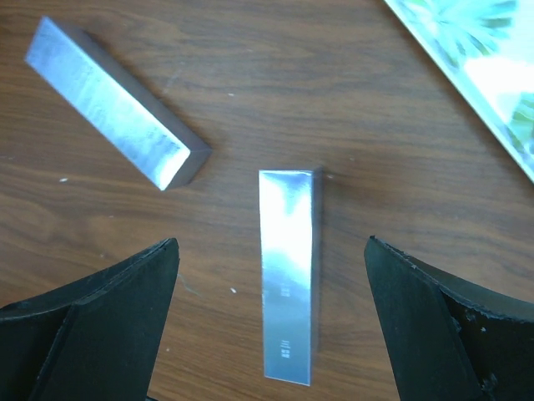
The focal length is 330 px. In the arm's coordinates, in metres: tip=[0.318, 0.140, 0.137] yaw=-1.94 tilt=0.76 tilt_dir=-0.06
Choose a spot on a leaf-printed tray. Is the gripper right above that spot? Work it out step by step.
Leaf-printed tray: at (479, 41)
Where the gripper would land: (305, 213)
Error right in the image ≈ 0.107 m
Error up in the image ≈ 0.113 m
Image right, in the arm's axes = (cos(yaw), sin(yaw)) = (cos(-1.94), sin(-1.94)) = (-0.361, -0.933)
Image up, in the arm's axes = (-sin(yaw), cos(yaw)) = (0.933, -0.361)
Move = error right · image right + error up · image up = 0.107 · (-0.361, -0.933) + 0.113 · (0.933, -0.361) = (0.067, -0.141) m
Target = tip + move = (0.318, 0.140) + (0.067, -0.141) = (0.385, -0.001) m
Distance to move = √(0.067² + (-0.141)²) = 0.156 m
Lined up (within 0.02 m)? 0.156 ≥ 0.02, so no
